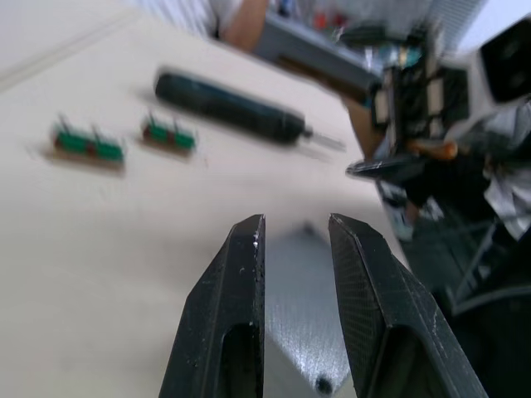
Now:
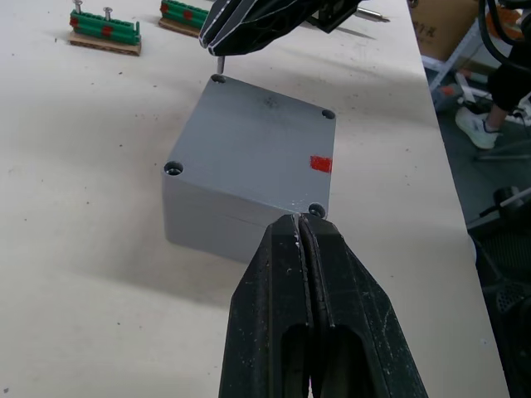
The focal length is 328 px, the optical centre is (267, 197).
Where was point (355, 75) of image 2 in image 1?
[322, 198]
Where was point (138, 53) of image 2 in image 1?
[121, 173]
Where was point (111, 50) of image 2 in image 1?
[92, 166]
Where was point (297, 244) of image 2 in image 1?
on the gripper
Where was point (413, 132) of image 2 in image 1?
hidden
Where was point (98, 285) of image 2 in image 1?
out of view
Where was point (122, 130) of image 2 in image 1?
[106, 262]
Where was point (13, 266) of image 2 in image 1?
out of view
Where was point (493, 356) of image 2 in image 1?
out of view
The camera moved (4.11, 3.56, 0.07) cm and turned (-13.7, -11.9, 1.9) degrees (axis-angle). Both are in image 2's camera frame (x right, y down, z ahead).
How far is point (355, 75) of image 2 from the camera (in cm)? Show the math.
Same point in image 1: (322, 198)
Lens distortion: small
Corrected for the turn = (322, 198) rotated by (13.7, 11.9, -1.9) degrees = (397, 112)
Parallax in x = 397 - 355 = 42 px
Pixels from centre = 397 - 267 = 130 px
Depth = (focal length * move right - pixels from centre * move ahead) / parallax = (328 * 4.11 - 130 * 0.07) / 42 = (1348.08 - 9.1) / 42 = 1338.98 / 42 = 31.9 cm
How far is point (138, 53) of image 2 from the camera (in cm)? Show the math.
Same point in image 1: (121, 173)
Lens distortion: small
Corrected for the turn = (121, 173) rotated by (13.7, 11.9, -1.9) degrees = (191, 99)
Parallax in x = 191 - 138 = 53 px
Pixels from centre = 191 - 267 = -76 px
Depth = (focal length * move right - pixels from centre * move ahead) / parallax = (328 * 4.11 - (-76) * 0.07) / 53 = (1348.08 - (-5.32)) / 53 = 1353.4 / 53 = 25.5 cm
